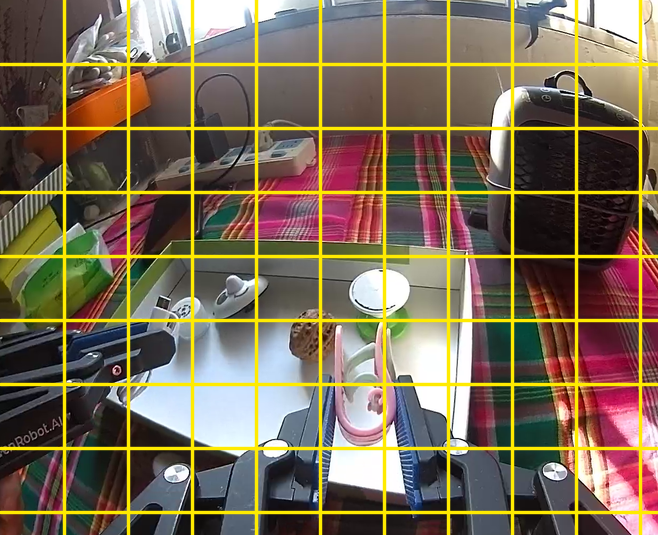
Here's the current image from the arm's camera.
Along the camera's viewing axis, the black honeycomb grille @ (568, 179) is 6.5 in out.
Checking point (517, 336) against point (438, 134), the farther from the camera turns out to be point (438, 134).
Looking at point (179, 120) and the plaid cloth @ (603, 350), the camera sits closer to the plaid cloth @ (603, 350).
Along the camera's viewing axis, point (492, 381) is 6.3 in out.
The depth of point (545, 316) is 7.2 in.
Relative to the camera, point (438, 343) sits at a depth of 7.3 in.
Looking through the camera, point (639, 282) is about 7.3 in away.
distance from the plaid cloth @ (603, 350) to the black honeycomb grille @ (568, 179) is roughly 4.6 in
